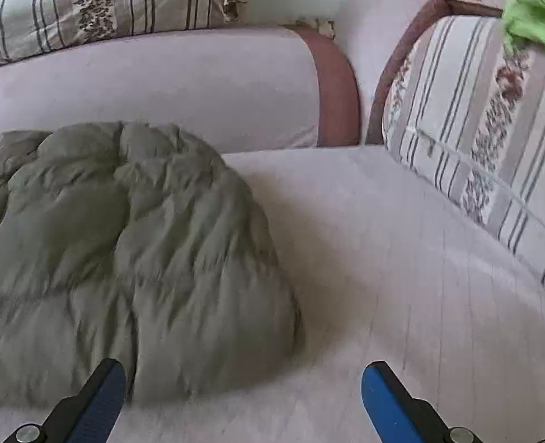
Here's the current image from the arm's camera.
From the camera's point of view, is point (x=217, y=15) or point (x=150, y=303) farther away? point (x=217, y=15)
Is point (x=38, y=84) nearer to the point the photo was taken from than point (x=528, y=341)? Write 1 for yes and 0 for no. 0
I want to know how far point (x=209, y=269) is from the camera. 0.206 m
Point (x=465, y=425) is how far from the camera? 0.197 m
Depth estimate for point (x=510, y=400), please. 0.212 m
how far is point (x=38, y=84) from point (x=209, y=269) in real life 0.517 m
